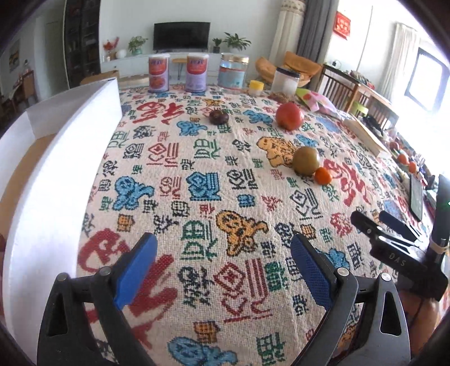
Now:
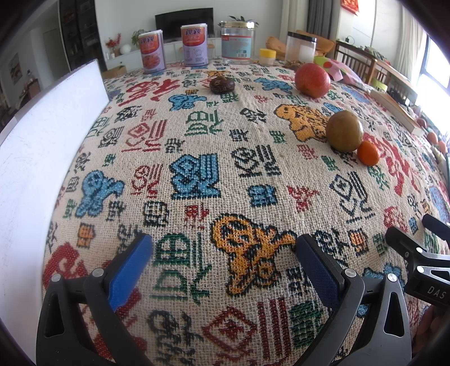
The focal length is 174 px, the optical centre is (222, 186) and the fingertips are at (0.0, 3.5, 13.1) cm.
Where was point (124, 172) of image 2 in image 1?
[152, 180]
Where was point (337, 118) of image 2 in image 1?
[300, 152]
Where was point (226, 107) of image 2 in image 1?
[222, 138]
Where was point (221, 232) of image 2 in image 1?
[222, 220]
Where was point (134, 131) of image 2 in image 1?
[154, 149]
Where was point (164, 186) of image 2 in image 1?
[184, 192]
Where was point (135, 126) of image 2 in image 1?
[153, 145]
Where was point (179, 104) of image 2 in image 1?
[186, 130]
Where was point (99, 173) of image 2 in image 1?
[130, 179]
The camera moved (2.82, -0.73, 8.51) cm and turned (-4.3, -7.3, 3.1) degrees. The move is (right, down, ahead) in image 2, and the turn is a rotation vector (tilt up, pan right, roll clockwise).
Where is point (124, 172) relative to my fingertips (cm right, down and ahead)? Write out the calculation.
Match in image 1: (152, 180)
Lens distortion: too large to triangulate
Estimated depth ≈ 15.1 cm
Right of the camera ≈ -9.7 cm
Down from the camera ≈ -1.4 cm
Offset = (right, down, depth) − fingertips = (-9.7, -1.4, 15.1) − (0.0, 3.5, 13.1) = (-9.7, -4.9, 2.0) cm
Between the fingers? no
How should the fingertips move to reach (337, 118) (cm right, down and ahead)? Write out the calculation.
Match in image 1: (300, 152)
Lens distortion: too large to triangulate
Estimated depth ≈ 15.1 cm
Right of the camera ≈ 12.7 cm
Down from the camera ≈ -7.5 cm
Offset = (right, down, depth) − fingertips = (12.7, -7.5, 15.1) − (0.0, 3.5, 13.1) = (12.7, -11.0, 2.0) cm
Between the fingers? no
